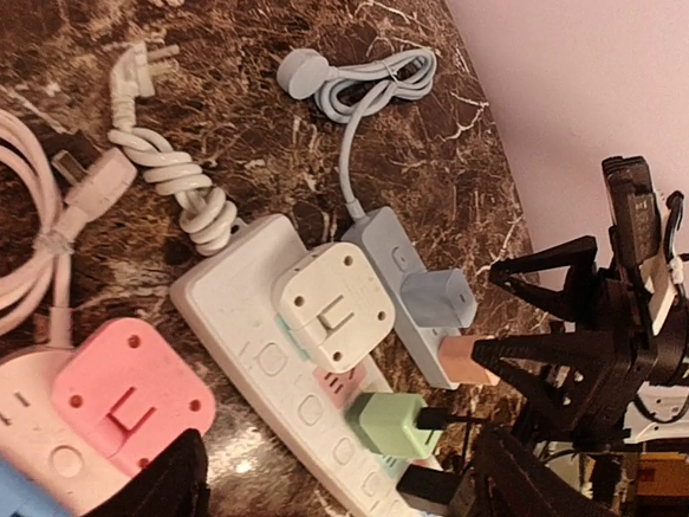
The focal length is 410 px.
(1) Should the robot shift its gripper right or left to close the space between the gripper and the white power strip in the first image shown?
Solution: left
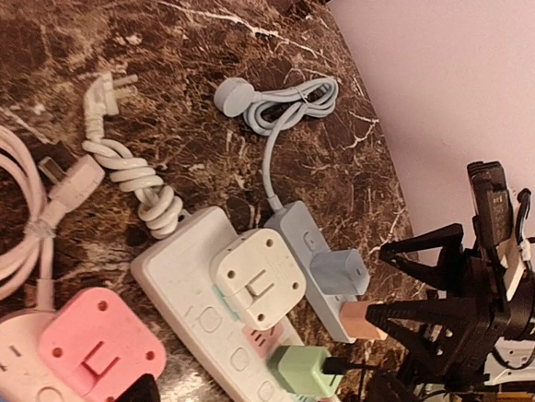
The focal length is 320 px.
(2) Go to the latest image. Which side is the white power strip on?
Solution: left
